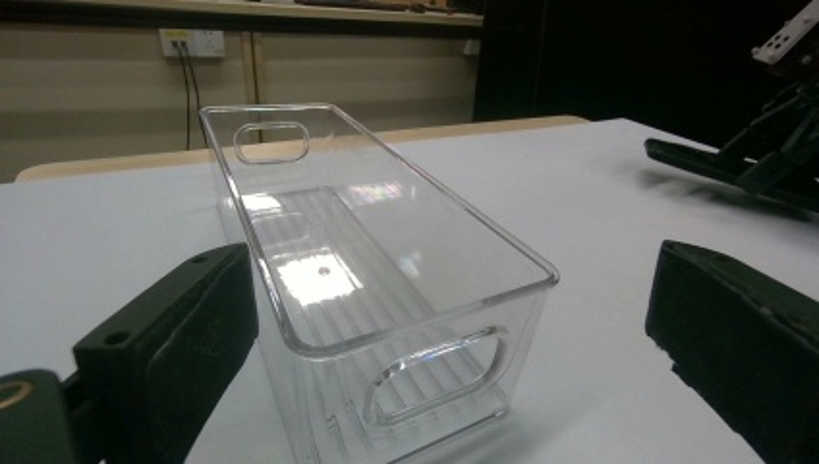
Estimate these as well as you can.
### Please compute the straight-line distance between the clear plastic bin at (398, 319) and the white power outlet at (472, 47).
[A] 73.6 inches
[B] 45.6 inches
A

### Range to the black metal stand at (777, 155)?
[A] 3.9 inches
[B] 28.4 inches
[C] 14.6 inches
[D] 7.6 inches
C

